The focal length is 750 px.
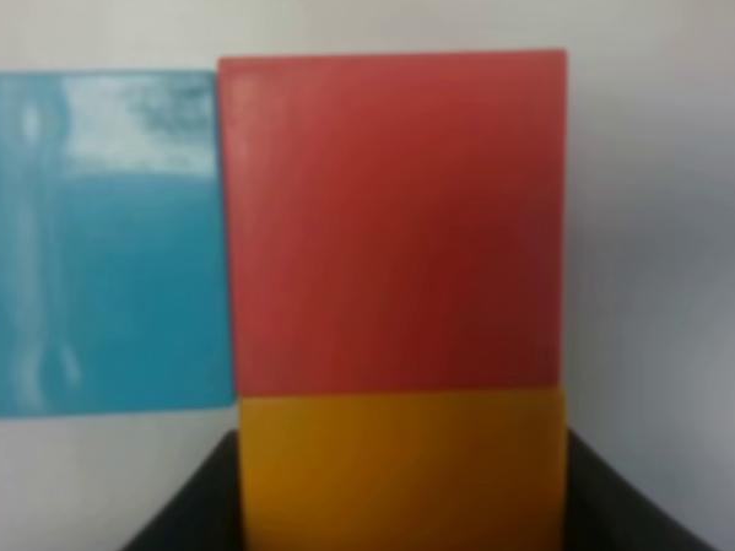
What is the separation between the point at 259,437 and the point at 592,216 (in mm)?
80

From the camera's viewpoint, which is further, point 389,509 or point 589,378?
point 589,378

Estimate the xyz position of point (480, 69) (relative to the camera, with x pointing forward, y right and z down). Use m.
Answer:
(0.099, 0.015, -0.027)

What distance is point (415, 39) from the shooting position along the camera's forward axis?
0.134 meters

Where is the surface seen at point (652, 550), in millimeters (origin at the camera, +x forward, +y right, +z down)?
(96, 36, 35)

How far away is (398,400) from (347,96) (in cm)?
4.0

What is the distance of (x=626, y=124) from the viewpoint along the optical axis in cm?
13.8

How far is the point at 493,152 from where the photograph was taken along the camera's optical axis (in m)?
0.101

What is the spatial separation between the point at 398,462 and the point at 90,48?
9.0 cm

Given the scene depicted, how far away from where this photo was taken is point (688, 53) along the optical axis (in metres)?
0.136

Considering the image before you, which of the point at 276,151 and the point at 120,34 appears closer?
the point at 276,151

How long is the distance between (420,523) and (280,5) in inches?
3.50

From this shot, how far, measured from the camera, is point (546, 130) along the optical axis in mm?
100

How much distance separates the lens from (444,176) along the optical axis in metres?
0.101

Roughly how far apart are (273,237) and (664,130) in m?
0.079

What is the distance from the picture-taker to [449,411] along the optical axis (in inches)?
3.63

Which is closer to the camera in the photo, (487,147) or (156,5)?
(487,147)

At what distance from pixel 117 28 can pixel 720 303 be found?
12.1cm

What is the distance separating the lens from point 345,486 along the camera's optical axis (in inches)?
3.67

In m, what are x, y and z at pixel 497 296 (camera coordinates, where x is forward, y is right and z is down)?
(0.104, 0.018, 0.003)

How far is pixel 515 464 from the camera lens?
0.310 feet
